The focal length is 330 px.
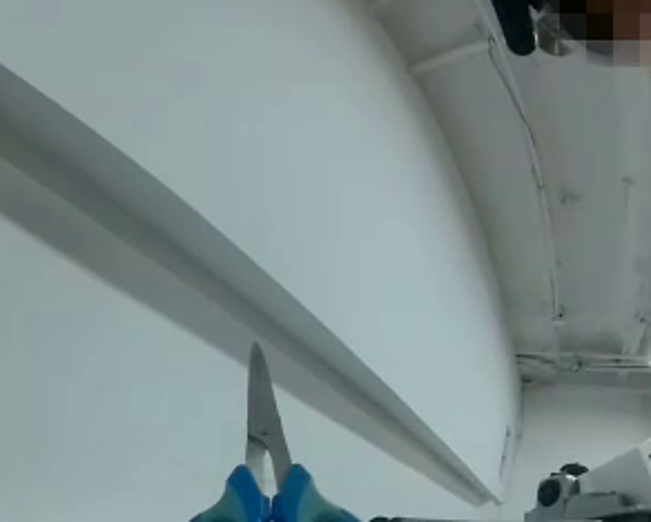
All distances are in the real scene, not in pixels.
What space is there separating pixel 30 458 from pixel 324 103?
1.119 metres

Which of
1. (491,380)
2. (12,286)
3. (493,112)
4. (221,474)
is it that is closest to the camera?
(12,286)

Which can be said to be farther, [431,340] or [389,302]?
[431,340]

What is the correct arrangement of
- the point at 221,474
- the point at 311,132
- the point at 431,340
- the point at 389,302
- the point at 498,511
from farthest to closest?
1. the point at 498,511
2. the point at 431,340
3. the point at 389,302
4. the point at 311,132
5. the point at 221,474

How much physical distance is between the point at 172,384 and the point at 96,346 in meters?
0.180

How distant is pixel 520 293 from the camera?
3.122 meters

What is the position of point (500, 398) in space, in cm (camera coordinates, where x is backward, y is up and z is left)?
(-293.2, -120.2, -173.1)

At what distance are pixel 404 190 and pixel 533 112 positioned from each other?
4.256 ft

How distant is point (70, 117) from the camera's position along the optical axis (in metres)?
0.446

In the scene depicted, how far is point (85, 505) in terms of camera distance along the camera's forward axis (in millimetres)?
405

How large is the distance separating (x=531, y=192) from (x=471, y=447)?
1799 millimetres

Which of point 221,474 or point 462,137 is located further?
point 462,137

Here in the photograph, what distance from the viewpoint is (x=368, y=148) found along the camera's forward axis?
1.208 meters

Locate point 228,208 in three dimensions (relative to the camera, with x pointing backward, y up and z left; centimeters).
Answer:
(-64.6, 10.5, 18.0)

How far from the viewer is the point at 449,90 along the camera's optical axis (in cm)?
197.9

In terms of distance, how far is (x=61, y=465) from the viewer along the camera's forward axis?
0.400 metres

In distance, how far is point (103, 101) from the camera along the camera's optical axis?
19.00 inches

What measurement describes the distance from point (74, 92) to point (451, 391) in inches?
71.63

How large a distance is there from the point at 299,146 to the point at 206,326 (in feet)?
1.641

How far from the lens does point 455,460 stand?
5.874 feet

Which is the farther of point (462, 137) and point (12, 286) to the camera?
point (462, 137)

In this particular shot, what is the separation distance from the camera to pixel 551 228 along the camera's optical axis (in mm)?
2416

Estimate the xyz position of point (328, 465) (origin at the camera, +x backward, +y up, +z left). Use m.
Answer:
(-0.982, -0.670, -0.028)
